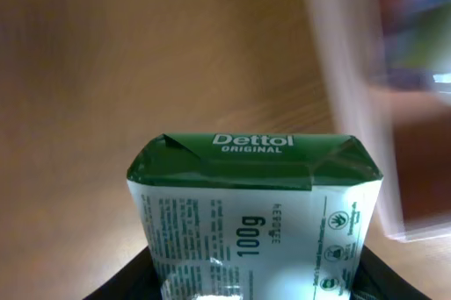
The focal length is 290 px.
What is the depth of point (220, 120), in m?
0.250
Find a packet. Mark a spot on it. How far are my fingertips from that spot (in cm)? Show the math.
Where the fingertips would meet: at (255, 243), depth: about 9.5 cm
Packet: at (255, 202), depth: about 5.8 cm
Forward = object depth - fingertip depth = 5.8 - 9.5 = -3.7 cm
Right of the fingertips: about 0.0 cm
Down from the fingertips: about -2.2 cm
Distance = sqrt(forward^2 + right^2 + down^2) = sqrt((-3.7)^2 + 0.0^2 + (-2.2)^2) = 4.3 cm
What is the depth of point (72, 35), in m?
0.234
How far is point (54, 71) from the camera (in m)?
0.243
